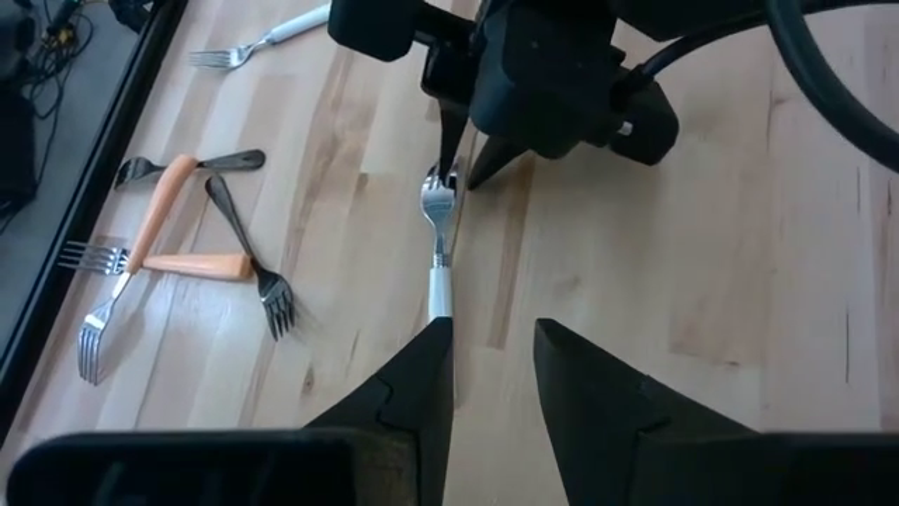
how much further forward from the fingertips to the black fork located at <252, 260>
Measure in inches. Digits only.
8.9

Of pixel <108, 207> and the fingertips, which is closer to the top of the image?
pixel <108, 207>

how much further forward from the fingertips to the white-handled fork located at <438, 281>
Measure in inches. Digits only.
6.6

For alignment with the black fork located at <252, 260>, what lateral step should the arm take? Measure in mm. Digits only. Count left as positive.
+164

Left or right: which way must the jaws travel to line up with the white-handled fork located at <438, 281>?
left

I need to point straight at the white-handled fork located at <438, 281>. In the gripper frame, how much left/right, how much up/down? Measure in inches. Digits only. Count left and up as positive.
[+0.8, -2.3]

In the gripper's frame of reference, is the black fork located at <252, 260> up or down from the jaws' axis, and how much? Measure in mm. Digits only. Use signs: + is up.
-64

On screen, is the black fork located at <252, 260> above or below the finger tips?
above

